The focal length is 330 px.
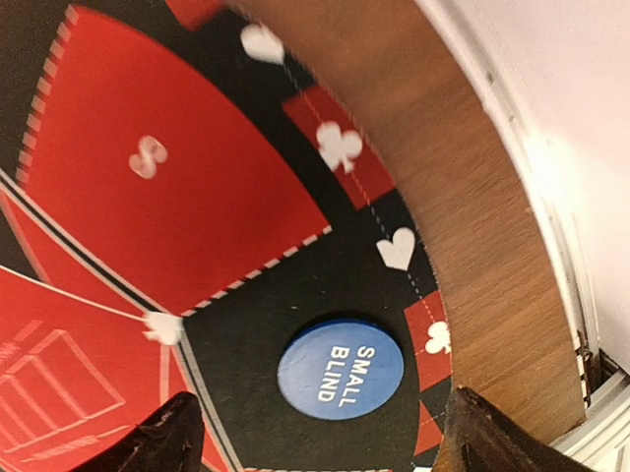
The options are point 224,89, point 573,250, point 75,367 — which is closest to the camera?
point 224,89

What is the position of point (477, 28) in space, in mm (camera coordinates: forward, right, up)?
(143, 85, 111)

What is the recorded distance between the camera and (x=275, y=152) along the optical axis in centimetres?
10.5

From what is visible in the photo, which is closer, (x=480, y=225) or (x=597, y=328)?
(x=480, y=225)

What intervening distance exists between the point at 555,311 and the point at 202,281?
0.510 ft

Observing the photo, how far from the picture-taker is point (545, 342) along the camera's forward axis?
132 mm

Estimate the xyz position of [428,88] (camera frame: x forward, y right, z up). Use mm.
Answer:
(104, 38, 50)

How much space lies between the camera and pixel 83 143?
3.91 inches

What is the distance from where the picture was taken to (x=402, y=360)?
121 mm

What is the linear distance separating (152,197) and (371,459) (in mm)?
155

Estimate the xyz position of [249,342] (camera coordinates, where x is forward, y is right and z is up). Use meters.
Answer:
(0.120, -0.027, -0.041)

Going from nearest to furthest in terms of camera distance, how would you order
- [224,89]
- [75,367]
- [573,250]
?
[224,89]
[75,367]
[573,250]

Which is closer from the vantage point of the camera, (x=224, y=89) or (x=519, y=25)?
(x=224, y=89)

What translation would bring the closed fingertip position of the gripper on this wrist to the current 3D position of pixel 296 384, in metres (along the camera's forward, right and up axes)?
(0.029, -0.011, -0.005)

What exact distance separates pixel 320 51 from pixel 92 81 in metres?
0.08

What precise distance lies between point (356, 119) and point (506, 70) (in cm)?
11.3

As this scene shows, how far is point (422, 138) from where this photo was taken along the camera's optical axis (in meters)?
0.11

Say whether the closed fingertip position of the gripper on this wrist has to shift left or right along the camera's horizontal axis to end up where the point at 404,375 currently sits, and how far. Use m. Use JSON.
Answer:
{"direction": "right", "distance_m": 0.033}

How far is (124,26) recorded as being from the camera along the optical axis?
0.09m

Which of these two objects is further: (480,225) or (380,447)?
(380,447)

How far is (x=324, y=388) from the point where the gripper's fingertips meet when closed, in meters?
0.03

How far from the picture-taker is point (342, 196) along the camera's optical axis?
4.28 inches

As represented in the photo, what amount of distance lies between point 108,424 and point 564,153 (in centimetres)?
28.9

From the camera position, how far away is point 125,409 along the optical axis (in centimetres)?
12.7

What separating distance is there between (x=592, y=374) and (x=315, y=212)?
11.03 inches

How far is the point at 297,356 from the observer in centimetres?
11.8

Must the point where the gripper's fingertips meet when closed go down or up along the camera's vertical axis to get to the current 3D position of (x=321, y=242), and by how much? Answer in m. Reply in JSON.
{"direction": "up", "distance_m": 0.052}
